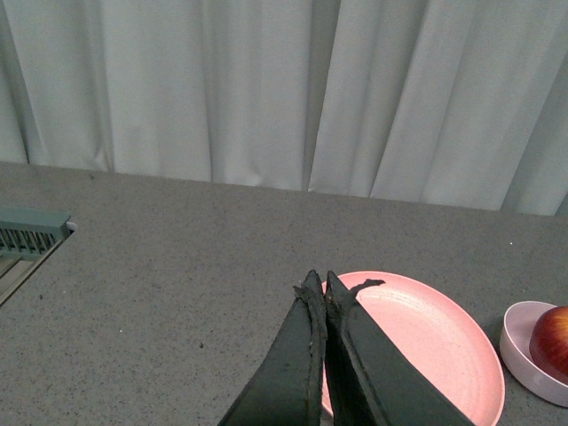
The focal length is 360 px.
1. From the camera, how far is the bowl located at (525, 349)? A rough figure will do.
Approximately 416 millimeters
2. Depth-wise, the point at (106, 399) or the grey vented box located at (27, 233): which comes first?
The point at (106, 399)
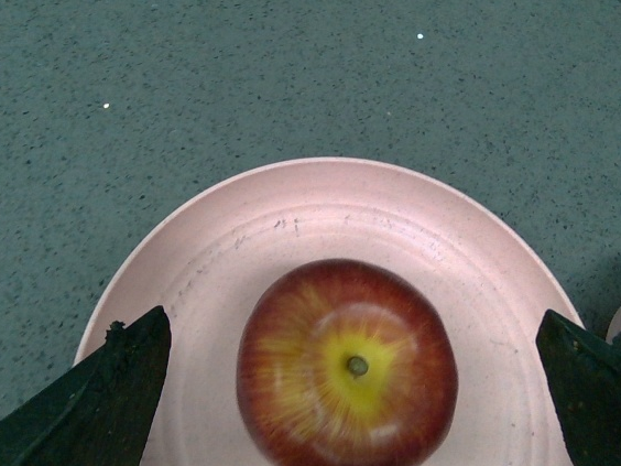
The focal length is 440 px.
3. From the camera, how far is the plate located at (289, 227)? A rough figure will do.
Approximately 223 millimeters
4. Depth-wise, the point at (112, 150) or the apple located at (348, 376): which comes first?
The apple located at (348, 376)
